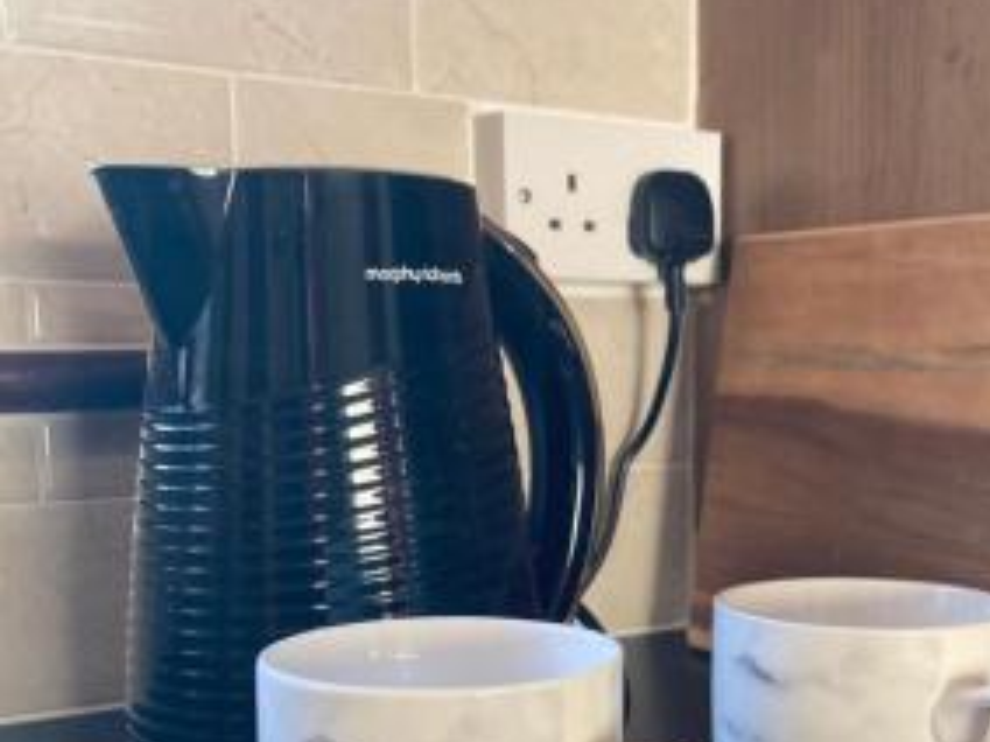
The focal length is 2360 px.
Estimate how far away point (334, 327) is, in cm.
73.6
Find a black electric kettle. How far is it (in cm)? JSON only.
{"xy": [334, 439], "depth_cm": 73.5}
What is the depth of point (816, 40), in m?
1.02
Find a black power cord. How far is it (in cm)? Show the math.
Position in the image: (669, 253)
Edge pixels: (592, 575), (683, 173)
Size in pixels = √((683 − 592)² + (575 − 173)²) = 412 px
Physical size ≈ 18.6 cm
Distance from the camera = focal length × physical size / size in pixels = 2360 × 18.6 / 412 = 106.5 cm
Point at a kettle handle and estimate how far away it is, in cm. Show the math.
Position in the image: (550, 418)
Edge pixels: (498, 225), (571, 614)
Size in pixels = √((571 − 498)² + (614 − 225)²) = 396 px
Physical size ≈ 14.2 cm
Distance from the camera = focal length × physical size / size in pixels = 2360 × 14.2 / 396 = 84.6 cm
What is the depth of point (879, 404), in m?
0.96
